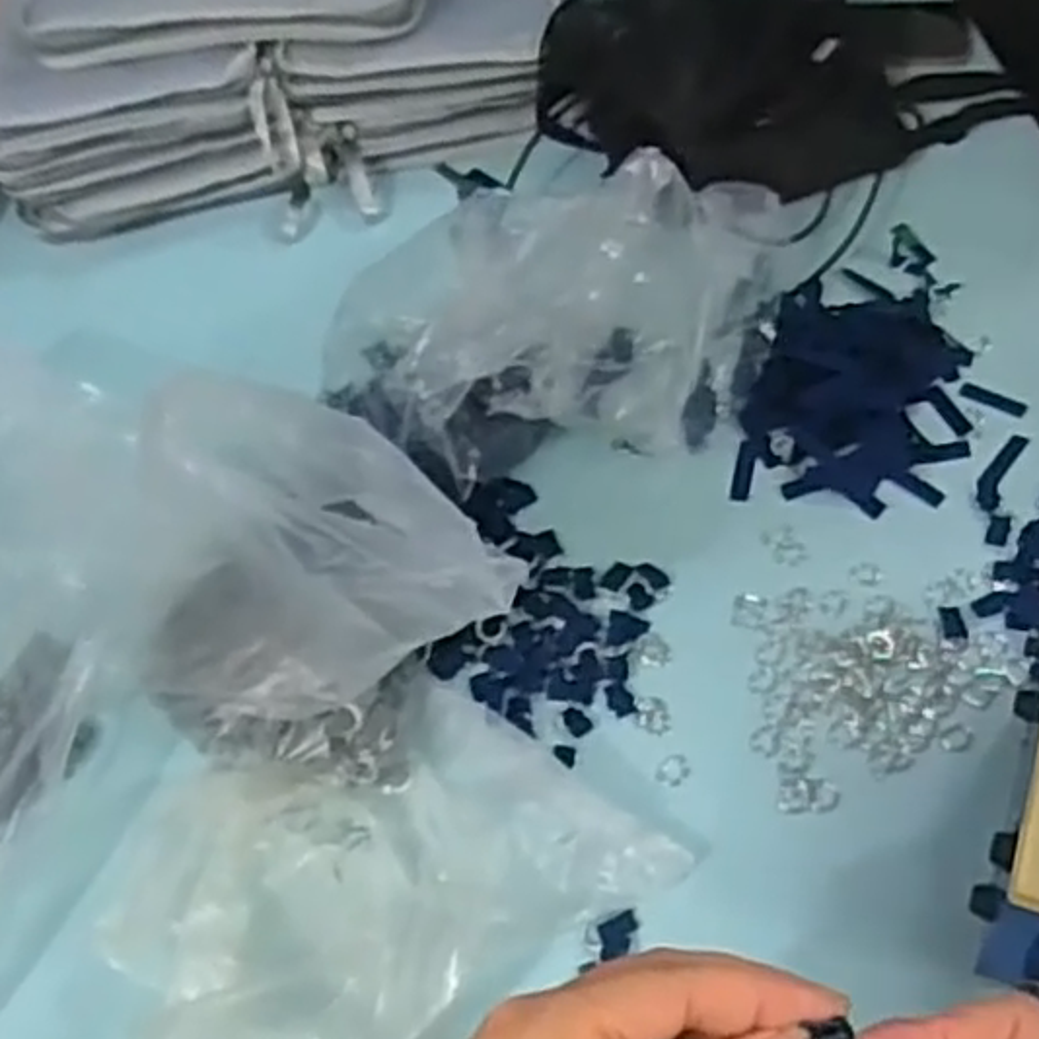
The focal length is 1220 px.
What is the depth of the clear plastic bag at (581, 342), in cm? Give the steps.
Edges: (323, 366), (776, 277)
Actual size ~ 30.5 cm
Apparent size = sqrt((776 - 323)**2 + (366 - 277)**2) = 462 px
Depth = focal length * actual size / apparent size = 1220 * 30.5 / 462 = 80.5 cm
